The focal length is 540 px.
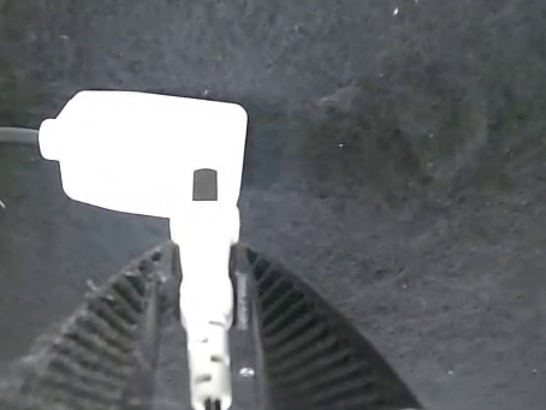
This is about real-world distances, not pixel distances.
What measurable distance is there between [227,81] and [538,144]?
88 mm

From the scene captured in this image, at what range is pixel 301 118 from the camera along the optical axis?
152 millimetres

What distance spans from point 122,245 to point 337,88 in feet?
0.289

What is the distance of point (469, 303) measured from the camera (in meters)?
0.196

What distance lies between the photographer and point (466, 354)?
0.699ft

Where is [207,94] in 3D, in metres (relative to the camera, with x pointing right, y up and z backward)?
(-0.018, 0.030, -0.147)

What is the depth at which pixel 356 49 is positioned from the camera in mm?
140

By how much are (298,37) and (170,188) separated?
0.165 ft

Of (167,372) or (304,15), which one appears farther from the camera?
(167,372)

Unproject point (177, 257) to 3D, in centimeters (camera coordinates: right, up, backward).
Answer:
(-2.2, -1.2, -12.6)

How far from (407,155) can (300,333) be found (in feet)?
0.252

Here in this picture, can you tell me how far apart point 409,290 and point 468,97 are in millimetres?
72

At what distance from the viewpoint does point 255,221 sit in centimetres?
17.4

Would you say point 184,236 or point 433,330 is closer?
point 184,236

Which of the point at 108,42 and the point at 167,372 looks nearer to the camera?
the point at 108,42

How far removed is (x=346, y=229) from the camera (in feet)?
0.578

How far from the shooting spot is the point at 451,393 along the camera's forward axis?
22.8 centimetres

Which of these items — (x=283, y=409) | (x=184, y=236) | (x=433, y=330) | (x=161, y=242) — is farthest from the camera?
(x=433, y=330)

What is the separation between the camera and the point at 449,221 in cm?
17.4

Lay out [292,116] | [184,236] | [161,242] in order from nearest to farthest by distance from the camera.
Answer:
[184,236] → [292,116] → [161,242]

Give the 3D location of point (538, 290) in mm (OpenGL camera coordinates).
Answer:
(89, -29, -192)

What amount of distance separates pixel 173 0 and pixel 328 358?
9.1 centimetres

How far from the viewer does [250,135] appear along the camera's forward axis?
0.508 ft
